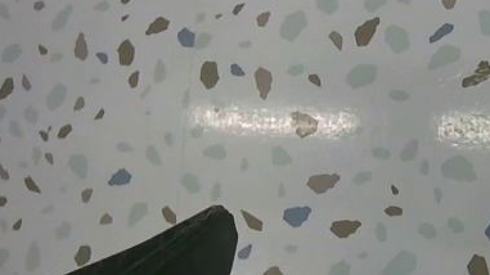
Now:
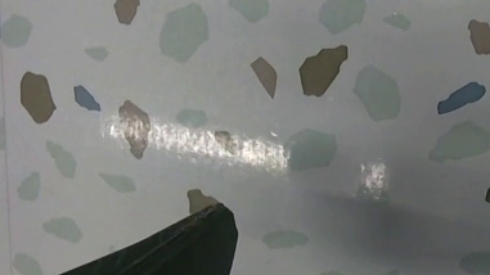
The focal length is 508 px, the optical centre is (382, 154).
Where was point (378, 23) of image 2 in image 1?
[394, 3]
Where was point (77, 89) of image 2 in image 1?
[232, 65]
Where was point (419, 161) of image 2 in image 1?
[422, 70]
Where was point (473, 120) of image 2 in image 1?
[449, 43]
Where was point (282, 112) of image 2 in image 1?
[345, 57]
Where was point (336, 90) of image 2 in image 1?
[374, 40]
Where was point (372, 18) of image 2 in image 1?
[390, 1]
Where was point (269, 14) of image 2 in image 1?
[338, 8]
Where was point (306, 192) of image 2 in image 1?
[360, 100]
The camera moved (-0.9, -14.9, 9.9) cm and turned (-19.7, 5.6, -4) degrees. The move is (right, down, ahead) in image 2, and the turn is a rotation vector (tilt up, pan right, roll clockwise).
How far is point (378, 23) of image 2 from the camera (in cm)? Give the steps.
Same point in image 1: (394, 3)
Lens distortion: small
With the camera's turn undone = (394, 3) rotated by (19.7, -5.6, 4) degrees = (361, -219)
Parallax in y = -219 - 23 = -242 px
Pixels from centre = -219 - 154 = -373 px
Depth = (focal length * move down - pixels from centre * move ahead) / parallax = (508 * (-14.9) - (-373) * 9.9) / (-242) = (-7569.2 - (-3692.7)) / (-242) = -3876.5 / (-242) = 16.0 cm
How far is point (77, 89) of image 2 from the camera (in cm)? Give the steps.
Same point in image 1: (232, 65)
Lens distortion: small
With the camera's turn undone = (232, 65) rotated by (19.7, -5.6, 4) degrees = (165, -158)
Parallax in y = -158 - 89 = -247 px
Pixels from centre = -158 - 154 = -312 px
Depth = (focal length * move down - pixels from centre * move ahead) / parallax = (508 * (-14.9) - (-312) * 9.9) / (-247) = (-7569.2 - (-3088.8)) / (-247) = -4480.4 / (-247) = 18.1 cm
